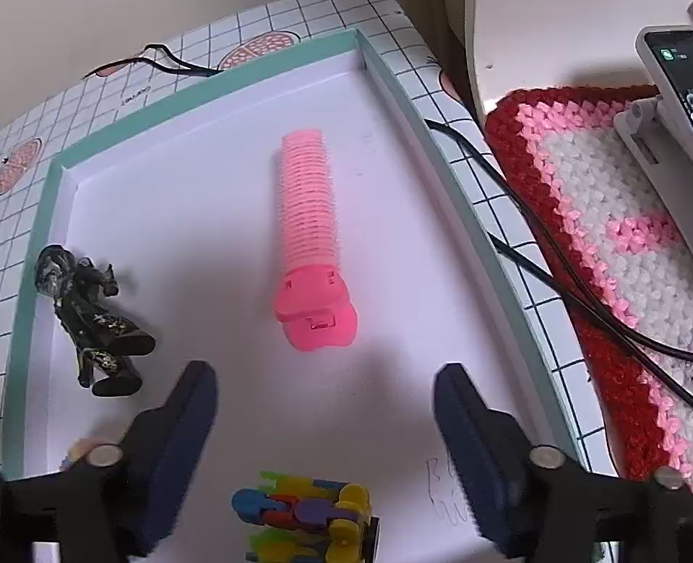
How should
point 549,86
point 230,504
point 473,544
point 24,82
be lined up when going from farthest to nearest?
point 24,82
point 549,86
point 230,504
point 473,544

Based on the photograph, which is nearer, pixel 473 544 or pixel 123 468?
pixel 123 468

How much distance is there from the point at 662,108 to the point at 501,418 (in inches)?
8.53

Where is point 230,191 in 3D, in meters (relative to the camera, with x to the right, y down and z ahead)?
(-0.063, -0.049, 0.233)

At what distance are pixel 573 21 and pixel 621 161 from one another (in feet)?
0.273

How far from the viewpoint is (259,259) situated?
0.681 feet

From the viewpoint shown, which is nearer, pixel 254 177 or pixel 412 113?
pixel 412 113

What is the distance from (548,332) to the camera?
0.550ft

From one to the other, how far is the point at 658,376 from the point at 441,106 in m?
0.185

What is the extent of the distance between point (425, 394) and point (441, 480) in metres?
0.034

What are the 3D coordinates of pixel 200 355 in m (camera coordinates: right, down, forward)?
(-0.064, 0.033, 0.189)

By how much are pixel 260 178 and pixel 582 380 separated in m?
0.186

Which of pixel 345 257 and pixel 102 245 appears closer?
pixel 345 257

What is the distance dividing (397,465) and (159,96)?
0.320 meters

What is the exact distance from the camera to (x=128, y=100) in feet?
1.069

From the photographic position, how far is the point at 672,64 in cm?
15.2

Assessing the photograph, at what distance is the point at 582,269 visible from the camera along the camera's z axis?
0.601ft

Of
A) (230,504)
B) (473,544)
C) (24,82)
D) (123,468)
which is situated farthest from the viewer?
(24,82)

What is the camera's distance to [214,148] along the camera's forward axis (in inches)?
9.98

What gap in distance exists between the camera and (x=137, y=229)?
236 mm

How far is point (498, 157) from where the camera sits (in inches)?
8.71

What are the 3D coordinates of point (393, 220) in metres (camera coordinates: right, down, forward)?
(0.022, -0.028, 0.203)

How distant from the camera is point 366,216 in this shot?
207 millimetres
